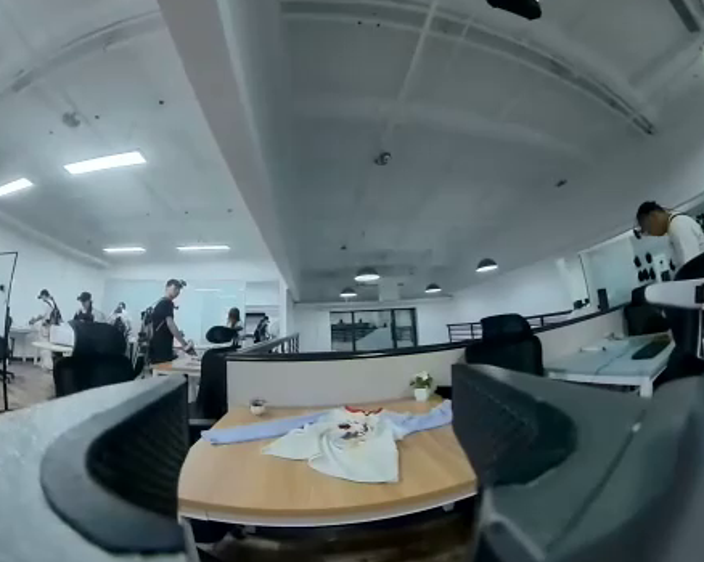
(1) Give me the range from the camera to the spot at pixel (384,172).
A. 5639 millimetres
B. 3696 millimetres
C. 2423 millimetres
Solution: B. 3696 millimetres
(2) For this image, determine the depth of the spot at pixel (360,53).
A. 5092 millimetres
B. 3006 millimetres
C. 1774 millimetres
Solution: C. 1774 millimetres
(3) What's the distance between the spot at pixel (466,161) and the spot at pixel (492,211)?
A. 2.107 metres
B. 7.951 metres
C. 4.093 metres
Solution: A. 2.107 metres
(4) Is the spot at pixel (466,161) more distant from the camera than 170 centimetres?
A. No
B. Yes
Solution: B. Yes
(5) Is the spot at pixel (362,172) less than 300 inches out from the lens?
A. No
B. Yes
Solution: B. Yes
